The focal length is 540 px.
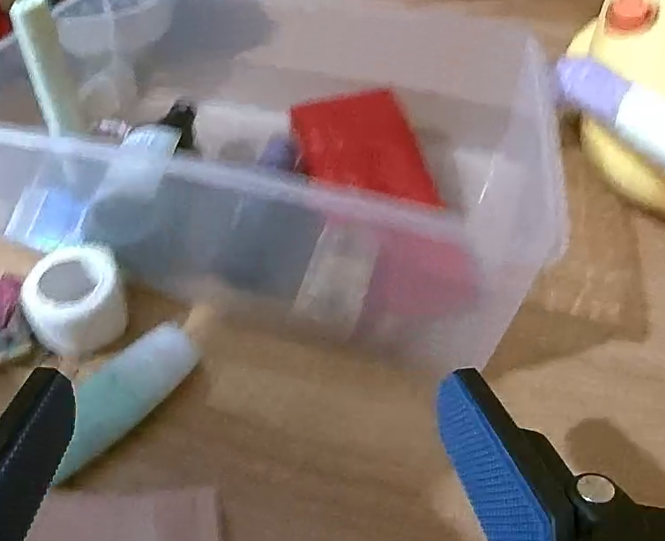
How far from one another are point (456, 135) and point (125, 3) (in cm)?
21.0

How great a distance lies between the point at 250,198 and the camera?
0.511 feet

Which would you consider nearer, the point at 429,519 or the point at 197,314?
the point at 429,519

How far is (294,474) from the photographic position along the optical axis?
16.9cm

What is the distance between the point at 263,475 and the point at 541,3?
0.333 meters

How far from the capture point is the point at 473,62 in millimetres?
261

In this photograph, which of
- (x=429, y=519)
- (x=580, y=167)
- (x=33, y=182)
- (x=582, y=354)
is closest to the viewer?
(x=429, y=519)

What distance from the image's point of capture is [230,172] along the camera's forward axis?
15.5 centimetres

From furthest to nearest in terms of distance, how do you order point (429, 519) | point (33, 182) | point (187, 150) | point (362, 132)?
point (362, 132), point (187, 150), point (33, 182), point (429, 519)

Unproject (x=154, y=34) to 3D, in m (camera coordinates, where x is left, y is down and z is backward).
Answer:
(0.104, -0.142, -0.294)

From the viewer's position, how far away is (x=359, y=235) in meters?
0.155

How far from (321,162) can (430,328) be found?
10.1cm

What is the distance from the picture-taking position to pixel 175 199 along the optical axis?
0.167m

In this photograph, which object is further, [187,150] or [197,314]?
[187,150]

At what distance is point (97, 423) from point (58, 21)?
0.221m

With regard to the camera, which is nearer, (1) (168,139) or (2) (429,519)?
(2) (429,519)

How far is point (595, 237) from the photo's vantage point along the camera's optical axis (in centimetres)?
25.5

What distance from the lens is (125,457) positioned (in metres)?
0.167

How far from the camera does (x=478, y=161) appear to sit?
28.9cm

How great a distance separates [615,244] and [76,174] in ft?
0.812

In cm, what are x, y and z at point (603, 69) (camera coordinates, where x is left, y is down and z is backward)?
(-12.8, -8.8, -21.6)

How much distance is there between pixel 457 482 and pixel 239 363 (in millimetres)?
90

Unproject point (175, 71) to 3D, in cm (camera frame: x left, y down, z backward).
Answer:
(9.5, -12.4, -31.1)
